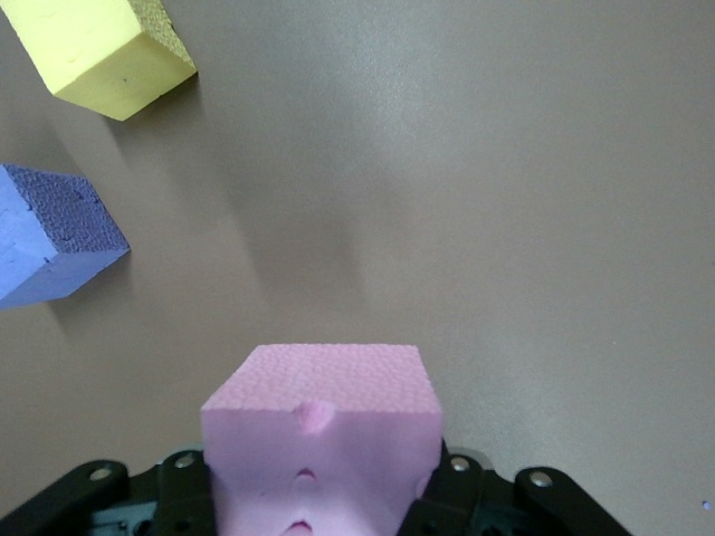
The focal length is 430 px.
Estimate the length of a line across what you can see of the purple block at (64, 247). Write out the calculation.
True size ≈ 8.2 cm
Edges: (64, 174), (64, 296)
Apparent size = 296 - 174 = 122 px
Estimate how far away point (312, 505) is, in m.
0.099
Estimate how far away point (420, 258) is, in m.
0.275
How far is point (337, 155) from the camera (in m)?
0.273
